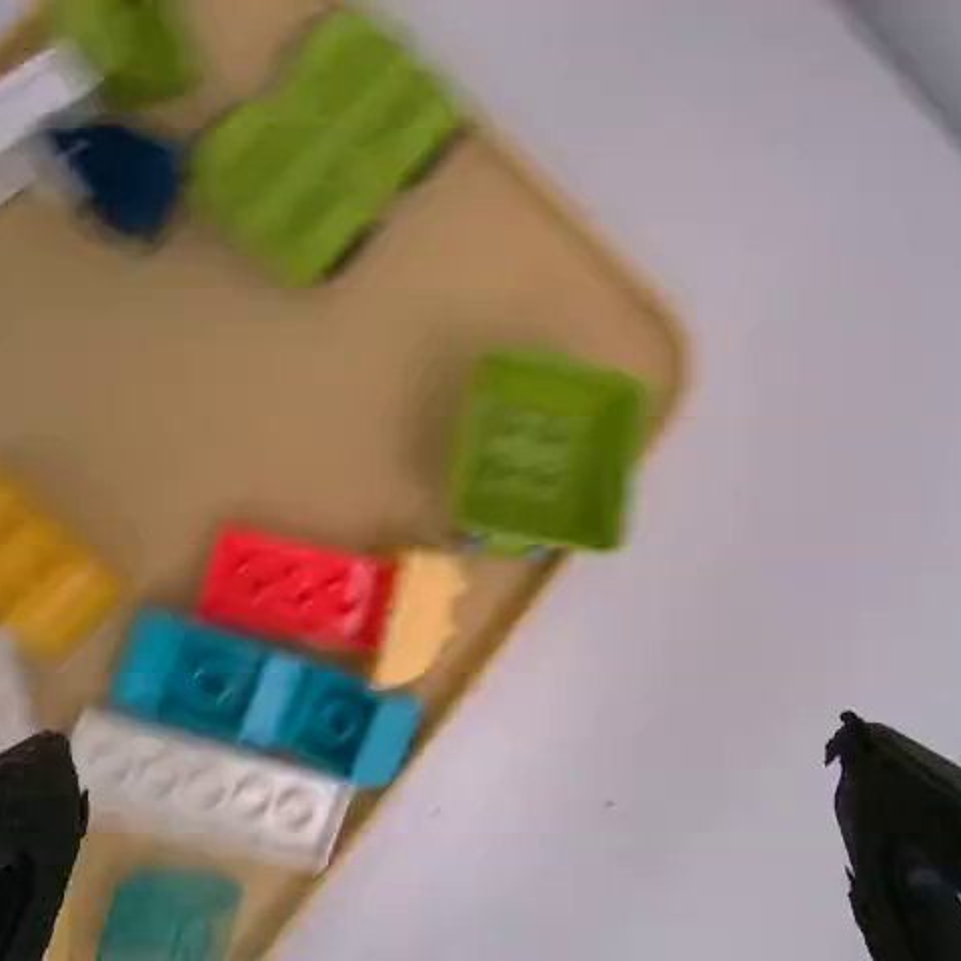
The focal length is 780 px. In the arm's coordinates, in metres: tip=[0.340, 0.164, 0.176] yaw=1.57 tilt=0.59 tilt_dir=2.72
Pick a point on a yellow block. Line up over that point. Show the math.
Yellow block: pixel (19, 563)
Where the gripper would land: (320, 628)
Gap right in the image ≈ -0.096 m
Gap up in the image ≈ 0.024 m
Image right, in the arm's axes = (cos(yaw), sin(yaw)) = (cos(1.57), sin(1.57)) = (0.001, 1.000)
Image up, in the arm's axes = (-sin(yaw), cos(yaw)) = (-1.000, 0.001)
Move = gap right × image right + gap up × image up = -0.096 × (0.001, 1.000) + 0.024 × (-1.000, 0.001) = (-0.024, -0.096) m
New position = tip + move = (0.340, 0.164) + (-0.024, -0.096) = (0.316, 0.068) m
Length of the move = √((-0.024)² + (-0.096)²) = 0.099 m
Lined up to begin with (within 0.02 m)? 0.099 ≥ 0.02, so no
